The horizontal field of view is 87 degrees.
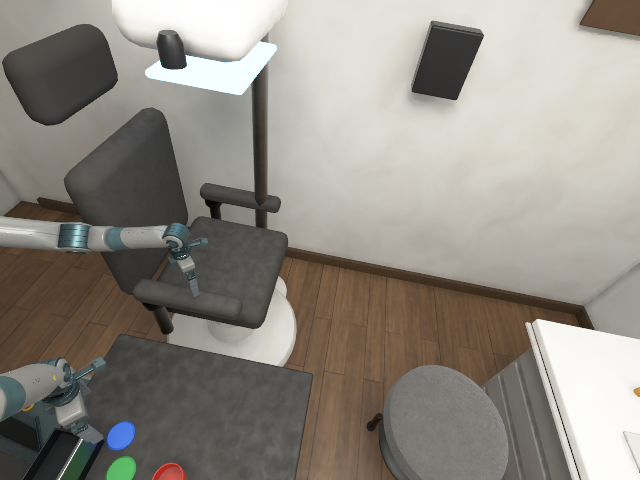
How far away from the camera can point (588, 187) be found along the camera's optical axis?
1.93 m

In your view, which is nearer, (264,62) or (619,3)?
(264,62)

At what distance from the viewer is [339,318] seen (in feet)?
7.94

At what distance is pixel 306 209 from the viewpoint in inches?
94.26

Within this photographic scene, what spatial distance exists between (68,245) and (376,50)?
1.52 meters

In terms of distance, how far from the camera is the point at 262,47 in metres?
1.14

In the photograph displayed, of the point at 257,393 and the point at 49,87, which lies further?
the point at 257,393

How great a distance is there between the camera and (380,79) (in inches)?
66.57

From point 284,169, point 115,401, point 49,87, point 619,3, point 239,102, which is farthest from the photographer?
point 284,169

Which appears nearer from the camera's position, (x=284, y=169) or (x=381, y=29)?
(x=381, y=29)

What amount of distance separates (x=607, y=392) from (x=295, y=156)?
1.90 metres

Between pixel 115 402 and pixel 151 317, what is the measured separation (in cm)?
115.8

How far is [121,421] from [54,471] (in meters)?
0.20

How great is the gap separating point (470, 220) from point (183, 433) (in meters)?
2.00

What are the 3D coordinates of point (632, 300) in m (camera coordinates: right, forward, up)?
(2.112, 2.259, -0.409)

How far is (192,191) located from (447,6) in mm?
1904

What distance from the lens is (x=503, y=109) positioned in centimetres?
170.1

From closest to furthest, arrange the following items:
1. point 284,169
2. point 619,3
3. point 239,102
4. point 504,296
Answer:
point 619,3, point 239,102, point 284,169, point 504,296

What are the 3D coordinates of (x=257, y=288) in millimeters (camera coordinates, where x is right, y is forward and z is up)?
(-304, 1624, -236)

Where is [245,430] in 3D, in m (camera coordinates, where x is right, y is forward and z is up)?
(-0.259, 1.163, -0.663)

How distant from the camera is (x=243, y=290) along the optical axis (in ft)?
5.27

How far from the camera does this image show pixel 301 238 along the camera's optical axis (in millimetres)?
2618

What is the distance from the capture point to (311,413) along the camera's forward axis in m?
1.97
